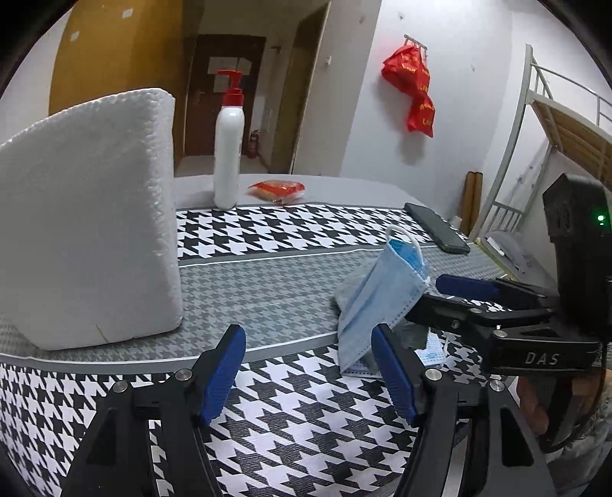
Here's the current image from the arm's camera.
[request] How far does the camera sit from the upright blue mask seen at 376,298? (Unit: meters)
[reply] about 0.142 m
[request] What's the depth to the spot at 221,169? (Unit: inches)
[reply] about 11.0 in
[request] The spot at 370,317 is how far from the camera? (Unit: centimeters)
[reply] about 14.4 cm
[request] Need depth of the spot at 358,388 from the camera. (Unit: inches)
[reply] about 6.0 in
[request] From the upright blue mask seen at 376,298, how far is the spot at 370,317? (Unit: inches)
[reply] about 0.5 in
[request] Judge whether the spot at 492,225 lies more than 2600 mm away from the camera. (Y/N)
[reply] N
